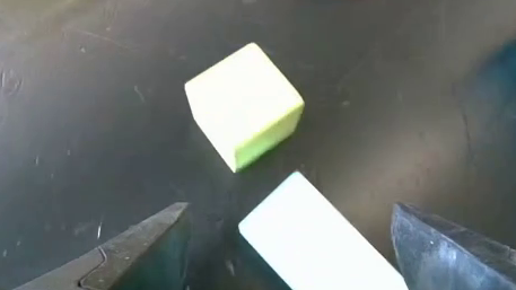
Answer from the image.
Q1. With the camera turned upside down around its lens axis, which side of the lime cube near column 244, row 104 would the pale green bar be on, left or right?
Options: right | left
A1. left

Q2. Which horizontal direction in the image must a gripper holding the lime cube near column 244, row 104 go to deliver it to the pale green bar, left or right?
Options: left | right
A2. right

